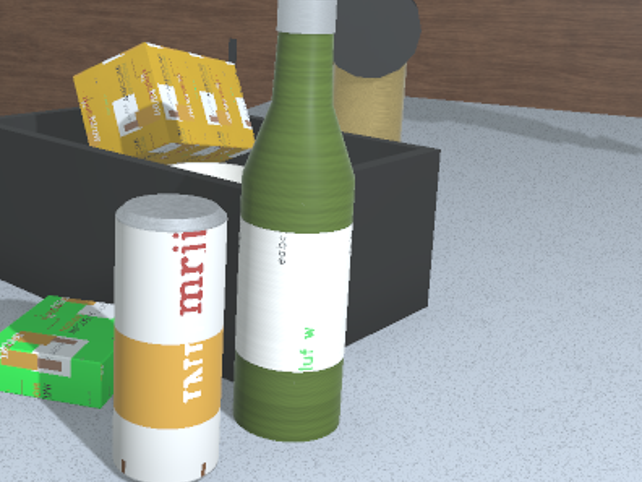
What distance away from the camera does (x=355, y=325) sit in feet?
2.06

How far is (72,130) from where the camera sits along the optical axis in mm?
755

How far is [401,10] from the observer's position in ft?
3.17

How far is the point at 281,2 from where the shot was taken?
454 millimetres

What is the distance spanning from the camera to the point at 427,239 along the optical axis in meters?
0.69

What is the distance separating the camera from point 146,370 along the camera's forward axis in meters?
0.43

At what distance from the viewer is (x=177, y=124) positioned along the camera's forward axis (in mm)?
630

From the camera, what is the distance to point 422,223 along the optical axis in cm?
67.4
